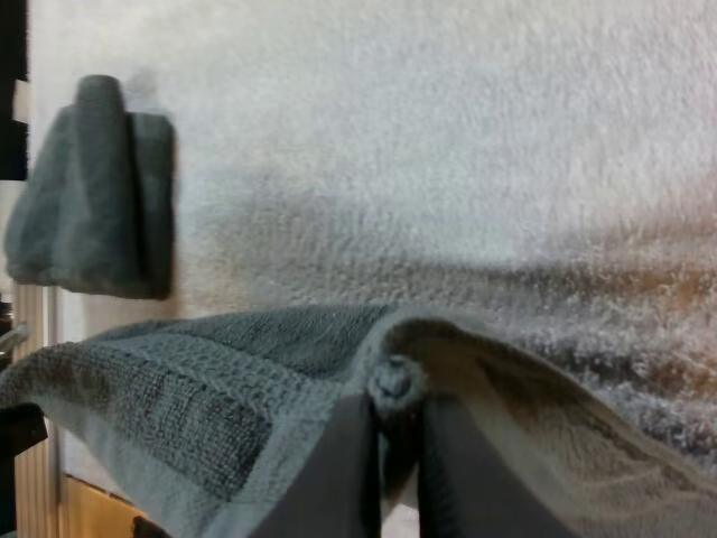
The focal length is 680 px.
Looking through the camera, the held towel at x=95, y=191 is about 51 cm away.
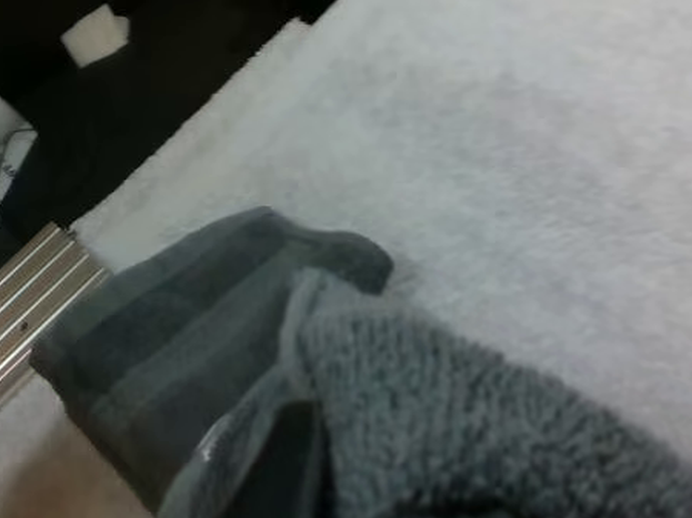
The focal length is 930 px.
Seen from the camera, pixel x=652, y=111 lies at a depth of 53 cm.
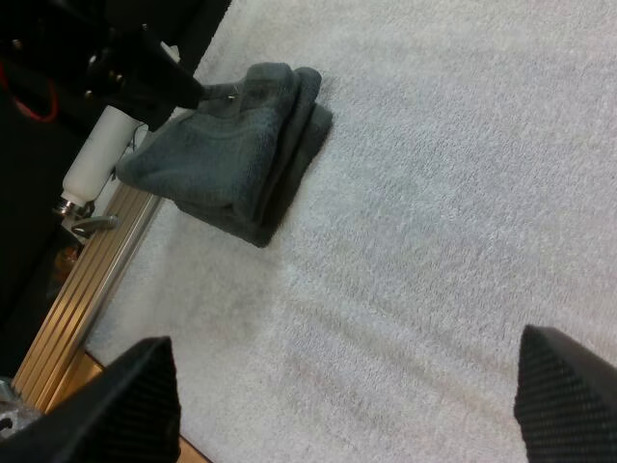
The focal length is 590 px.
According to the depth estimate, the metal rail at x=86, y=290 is 67 cm from the camera.
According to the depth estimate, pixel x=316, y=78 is 57 cm from the camera.
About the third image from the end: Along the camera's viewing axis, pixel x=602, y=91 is 33 cm out.
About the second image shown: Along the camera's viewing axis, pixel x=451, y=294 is 50 cm out.
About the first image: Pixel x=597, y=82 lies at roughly 33 cm from the camera.
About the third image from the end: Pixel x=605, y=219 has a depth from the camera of 33 cm.
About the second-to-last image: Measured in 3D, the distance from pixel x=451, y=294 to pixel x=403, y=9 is 24 cm.
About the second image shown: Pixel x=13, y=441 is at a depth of 53 cm.
